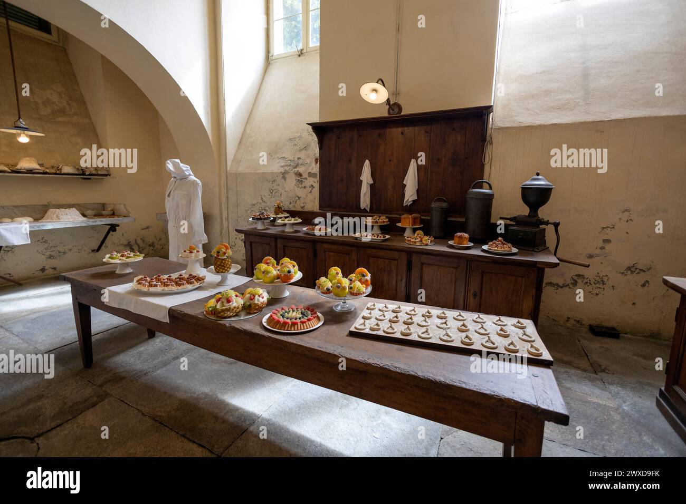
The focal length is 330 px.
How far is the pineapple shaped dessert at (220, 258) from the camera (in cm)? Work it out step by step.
Opposite edges: (221, 243), (222, 273)
Actual size ≈ 24.0 cm
Size in pixels = √((222 − 221)² + (273 − 243)²) = 30 px
Distance from the camera = focal length × actual size ÷ size in pixels = 330 × 24.0 ÷ 30 = 264.0 cm
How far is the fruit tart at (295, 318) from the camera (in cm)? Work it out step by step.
Opposite edges: (265, 320), (320, 319)
Actual size ≈ 33.4 cm
Size in pixels = √((320 − 265)² + (320 − 319)²) = 55 px
Distance from the camera = focal length × actual size ÷ size in pixels = 330 × 33.4 ÷ 55 = 200.4 cm
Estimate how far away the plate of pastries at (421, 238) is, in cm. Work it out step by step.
Opposite edges: (405, 236), (434, 239)
Actual size ≈ 36.1 cm
Size in pixels = √((434 − 405)² + (239 − 236)²) = 29 px
Distance from the camera = focal length × actual size ÷ size in pixels = 330 × 36.1 ÷ 29 = 410.8 cm
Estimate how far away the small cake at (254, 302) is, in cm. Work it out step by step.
Opposite edges: (255, 287), (255, 313)
Actual size ≈ 17.3 cm
Size in pixels = 313 − 287 = 26 px
Distance from the camera = focal length × actual size ÷ size in pixels = 330 × 17.3 ÷ 26 = 219.6 cm
